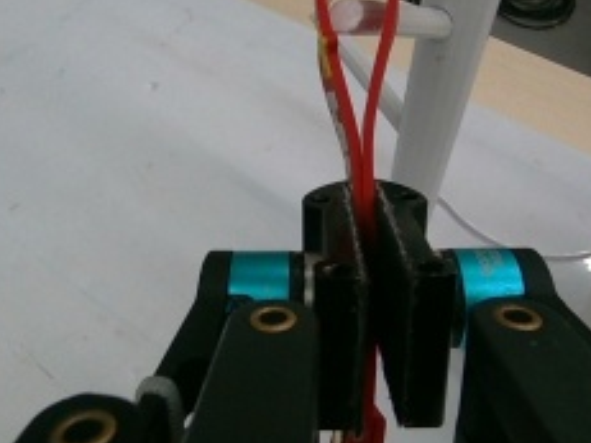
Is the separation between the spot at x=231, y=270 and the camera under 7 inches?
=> Yes
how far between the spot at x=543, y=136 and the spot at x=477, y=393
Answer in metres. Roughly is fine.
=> 0.25 metres
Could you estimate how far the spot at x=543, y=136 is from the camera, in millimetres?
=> 292 millimetres
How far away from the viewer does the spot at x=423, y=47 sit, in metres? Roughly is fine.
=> 0.15 metres
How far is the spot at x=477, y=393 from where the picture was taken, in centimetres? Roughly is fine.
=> 7 centimetres
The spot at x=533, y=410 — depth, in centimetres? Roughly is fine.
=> 6 centimetres
